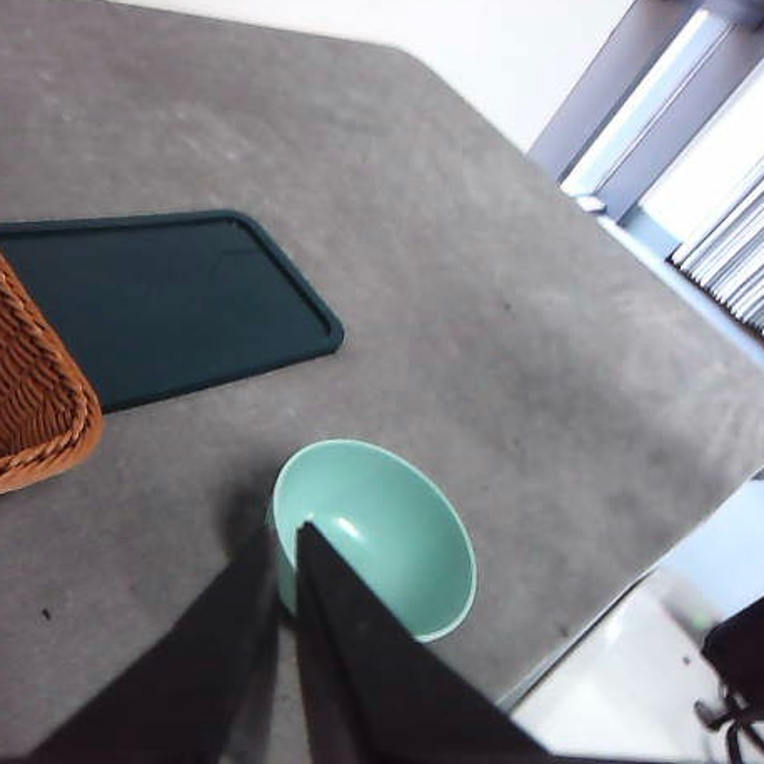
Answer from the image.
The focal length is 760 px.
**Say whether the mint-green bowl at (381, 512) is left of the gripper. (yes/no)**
No

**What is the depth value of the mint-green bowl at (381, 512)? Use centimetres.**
45.3 cm

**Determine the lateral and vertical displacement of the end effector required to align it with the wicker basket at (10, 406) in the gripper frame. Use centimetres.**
Left: 14.2 cm; down: 8.4 cm

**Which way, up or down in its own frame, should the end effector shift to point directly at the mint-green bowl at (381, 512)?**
Down

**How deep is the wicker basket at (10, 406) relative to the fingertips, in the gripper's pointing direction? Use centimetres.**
24.9 cm

